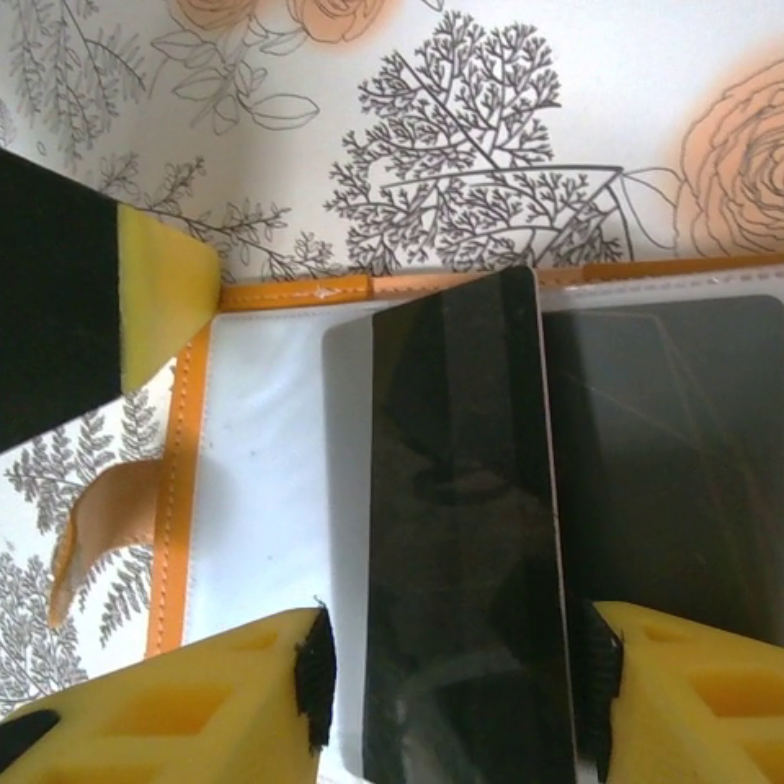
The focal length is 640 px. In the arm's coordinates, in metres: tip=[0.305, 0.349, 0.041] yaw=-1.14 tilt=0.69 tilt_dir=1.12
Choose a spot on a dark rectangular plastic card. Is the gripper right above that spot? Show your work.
Dark rectangular plastic card: at (467, 698)
Spot straight below the gripper: (476, 624)
Offset right in the picture ≈ -0.002 m
Offset up in the picture ≈ -0.011 m
Picture right, in the arm's axes = (cos(yaw), sin(yaw)) = (cos(-1.14), sin(-1.14)) = (0.418, -0.909)
Picture up, in the arm's axes = (-sin(yaw), cos(yaw)) = (0.909, 0.418)
Move = offset right × picture right + offset up × picture up = -0.002 × (0.418, -0.909) + (-0.011) × (0.909, 0.418) = (-0.011, -0.003) m
Goal = tip + move = (0.305, 0.349) + (-0.011, -0.003) = (0.294, 0.346) m
Distance to move = √((-0.011)² + (-0.003)²) = 0.011 m
Lined up (within 0.02 m)? 0.011 < 0.02, so yes
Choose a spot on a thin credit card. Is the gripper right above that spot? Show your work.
Thin credit card: at (667, 391)
Spot straight below the gripper: (476, 624)
Offset right in the picture ≈ 0.029 m
Offset up in the picture ≈ 0.034 m
Picture right, in the arm's axes = (cos(yaw), sin(yaw)) = (cos(-1.14), sin(-1.14)) = (0.418, -0.909)
Picture up, in the arm's axes = (-sin(yaw), cos(yaw)) = (0.909, 0.418)
Move = offset right × picture right + offset up × picture up = 0.029 × (0.418, -0.909) + 0.034 × (0.909, 0.418) = (0.043, -0.012) m
Goal = tip + move = (0.305, 0.349) + (0.043, -0.012) = (0.348, 0.337) m
Distance to move = √(0.043² + (-0.012)²) = 0.045 m
Lined up (within 0.02 m)? 0.045 ≥ 0.02, so no
